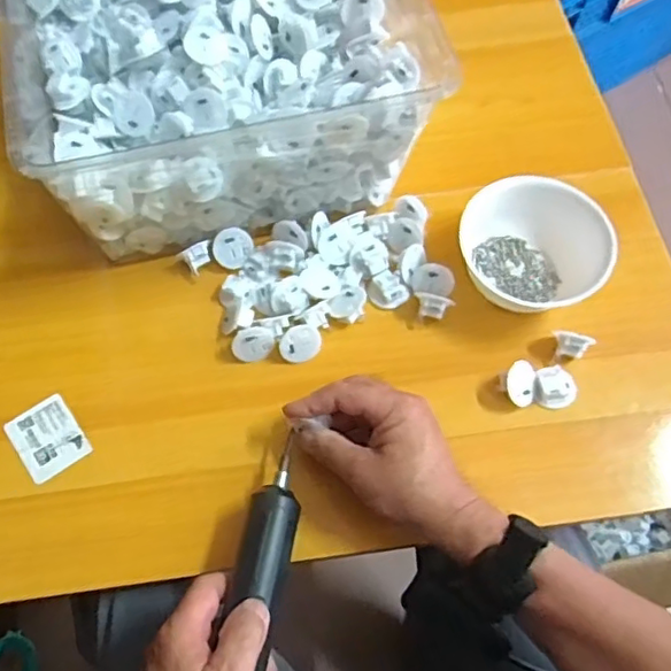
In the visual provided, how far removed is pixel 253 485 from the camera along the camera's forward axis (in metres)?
0.485

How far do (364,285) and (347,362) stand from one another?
6.6 cm

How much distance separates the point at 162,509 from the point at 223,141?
285 millimetres

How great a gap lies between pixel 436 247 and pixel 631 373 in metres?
0.180

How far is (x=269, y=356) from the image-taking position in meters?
0.527

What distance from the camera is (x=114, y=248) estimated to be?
547 millimetres

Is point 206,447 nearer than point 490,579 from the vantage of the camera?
No

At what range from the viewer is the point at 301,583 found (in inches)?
36.32

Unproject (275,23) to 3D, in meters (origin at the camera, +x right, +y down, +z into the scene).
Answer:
(-0.053, -0.246, 0.560)

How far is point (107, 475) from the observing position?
48.7cm

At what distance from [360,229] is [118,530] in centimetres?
31.0

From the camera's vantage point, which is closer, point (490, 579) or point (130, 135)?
point (490, 579)

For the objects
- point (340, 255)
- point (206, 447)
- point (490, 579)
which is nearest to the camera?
point (490, 579)

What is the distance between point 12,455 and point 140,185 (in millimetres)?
227

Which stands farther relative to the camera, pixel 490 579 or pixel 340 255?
pixel 340 255

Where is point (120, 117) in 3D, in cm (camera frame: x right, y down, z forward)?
(-17.5, -17.1, 53.5)

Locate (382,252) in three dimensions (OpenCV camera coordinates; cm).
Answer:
(3.4, -6.5, 56.0)

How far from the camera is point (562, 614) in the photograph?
0.393 meters

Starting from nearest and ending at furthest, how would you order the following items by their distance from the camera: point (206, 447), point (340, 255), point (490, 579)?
point (490, 579)
point (206, 447)
point (340, 255)

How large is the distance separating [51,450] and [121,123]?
265 mm

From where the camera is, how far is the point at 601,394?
54.9 centimetres

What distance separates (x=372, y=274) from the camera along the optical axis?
558mm

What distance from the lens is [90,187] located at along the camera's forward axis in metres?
0.469
